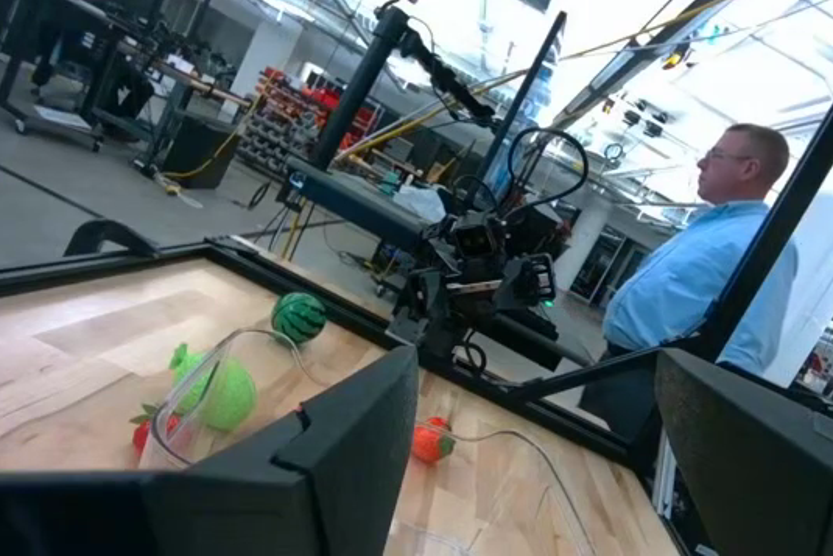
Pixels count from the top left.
- You're trying to reach the strawberry at [432, 444]. Move left or right?
- Left.
- Per the end effector's camera, does it need to go up or down to point at the strawberry at [432, 444]?
- Down.
- How much approach distance remains between the fingertips and the strawberry at [432, 444]? A rough figure will do.
- About 0.25m.
